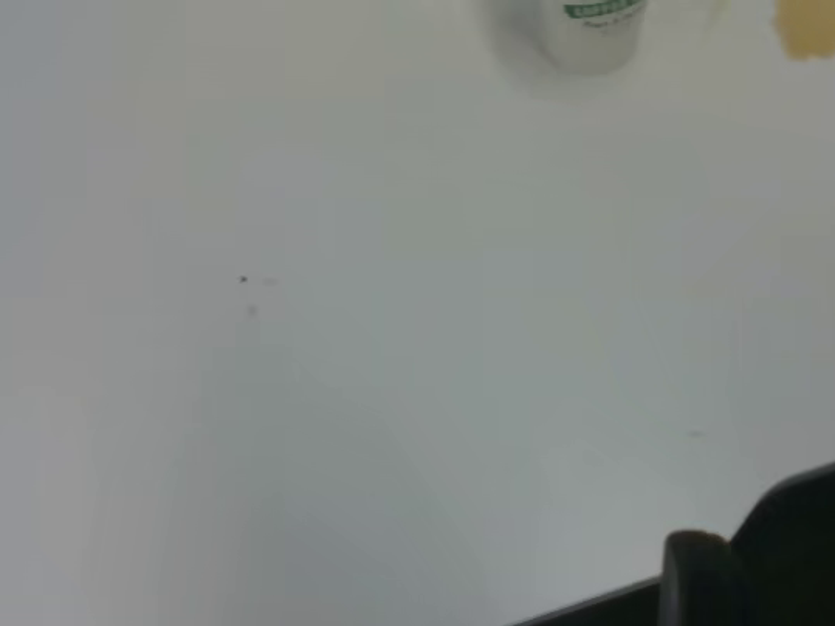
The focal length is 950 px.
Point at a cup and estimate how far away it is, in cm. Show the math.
Location: (581, 28)
Opposite edges: (539, 37), (637, 37)
Apparent size = 637 − 539 = 98 px
True size ≈ 6.2 cm
Depth = focal length × true size ÷ apparent size = 950 × 6.2 ÷ 98 = 60.1 cm
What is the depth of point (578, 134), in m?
0.584
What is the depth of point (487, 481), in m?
0.500
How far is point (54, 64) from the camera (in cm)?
62.6
